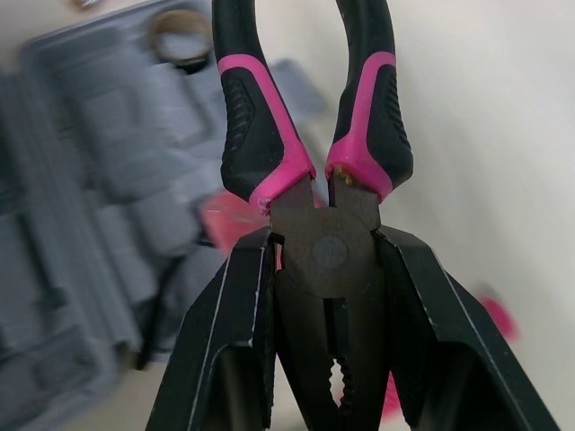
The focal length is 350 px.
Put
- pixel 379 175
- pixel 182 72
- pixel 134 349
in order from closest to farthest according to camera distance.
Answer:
pixel 379 175 < pixel 134 349 < pixel 182 72

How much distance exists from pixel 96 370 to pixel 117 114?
0.146 metres

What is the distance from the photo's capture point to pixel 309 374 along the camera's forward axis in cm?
7.2

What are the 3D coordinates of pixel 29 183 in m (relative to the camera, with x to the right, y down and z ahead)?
(-0.144, -0.018, 0.193)

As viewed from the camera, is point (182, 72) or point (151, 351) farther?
point (182, 72)

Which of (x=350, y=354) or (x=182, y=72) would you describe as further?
(x=182, y=72)

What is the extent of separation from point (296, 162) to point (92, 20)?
0.762ft

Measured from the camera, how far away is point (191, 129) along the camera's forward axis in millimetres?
216

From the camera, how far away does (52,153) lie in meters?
0.196

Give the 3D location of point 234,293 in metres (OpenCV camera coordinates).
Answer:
(-0.010, 0.014, 0.064)

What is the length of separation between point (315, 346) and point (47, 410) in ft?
0.514

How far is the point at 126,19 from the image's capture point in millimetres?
232

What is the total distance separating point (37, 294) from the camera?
171 mm

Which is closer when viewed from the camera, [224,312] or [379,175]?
[224,312]

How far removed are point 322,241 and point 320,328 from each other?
0.062ft

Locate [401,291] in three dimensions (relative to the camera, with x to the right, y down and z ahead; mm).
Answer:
(22, 15, 69)

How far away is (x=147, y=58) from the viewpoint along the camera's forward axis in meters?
0.226

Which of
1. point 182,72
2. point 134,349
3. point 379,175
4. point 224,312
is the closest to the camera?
point 224,312

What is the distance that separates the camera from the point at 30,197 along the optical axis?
19.1cm

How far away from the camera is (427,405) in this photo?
0.063m

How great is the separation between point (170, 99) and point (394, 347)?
0.671 ft

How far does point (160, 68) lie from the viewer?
225 millimetres

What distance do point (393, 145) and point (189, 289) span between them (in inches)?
5.41
